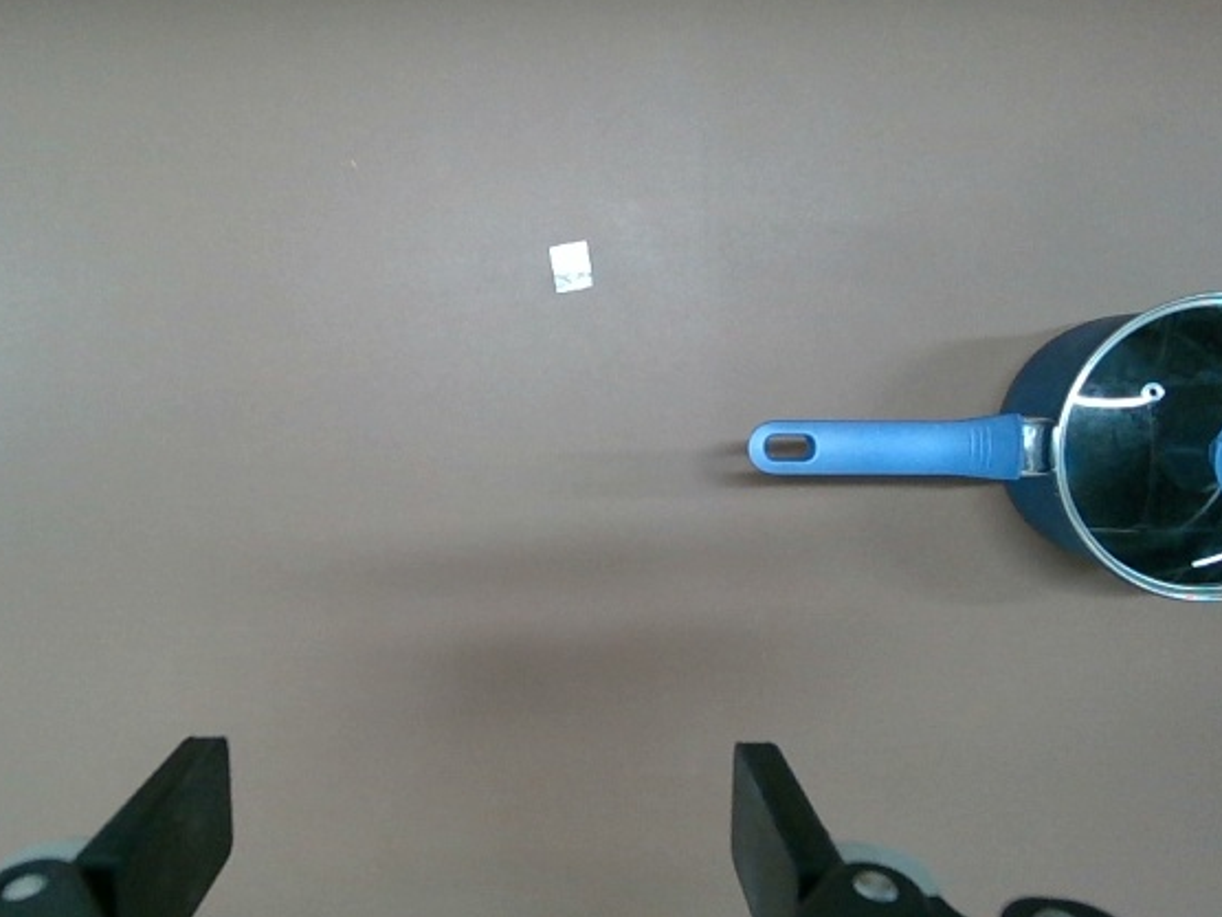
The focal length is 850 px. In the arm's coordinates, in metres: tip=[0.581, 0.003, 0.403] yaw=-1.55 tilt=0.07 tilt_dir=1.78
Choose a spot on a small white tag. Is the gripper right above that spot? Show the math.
Small white tag: pixel (574, 269)
Going straight down, the gripper lands at: (565, 467)
Gap right in the picture ≈ 0.007 m
Gap up in the picture ≈ 0.131 m
Picture right, in the arm's axes = (cos(yaw), sin(yaw)) = (cos(-1.55), sin(-1.55)) = (0.021, -1.000)
Picture up, in the arm's axes = (-sin(yaw), cos(yaw)) = (1.000, 0.021)
Move = gap right × picture right + gap up × picture up = 0.007 × (0.021, -1.000) + 0.131 × (1.000, 0.021) = (0.131, -0.004) m
Goal = tip + move = (0.581, 0.003) + (0.131, -0.004) = (0.712, -0.001) m
Length of the move = √(0.131² + (-0.004)²) = 0.131 m
Lined up (within 0.02 m)? 0.131 ≥ 0.02, so no
